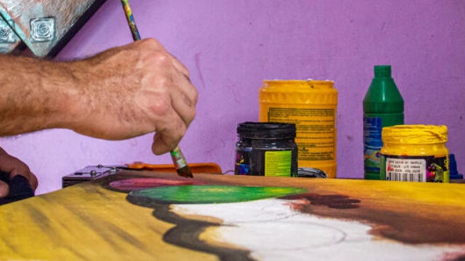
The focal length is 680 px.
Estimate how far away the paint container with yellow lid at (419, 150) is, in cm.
111.0
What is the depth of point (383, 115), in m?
1.443
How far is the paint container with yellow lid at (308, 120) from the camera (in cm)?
141.1
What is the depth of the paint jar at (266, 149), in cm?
121.2
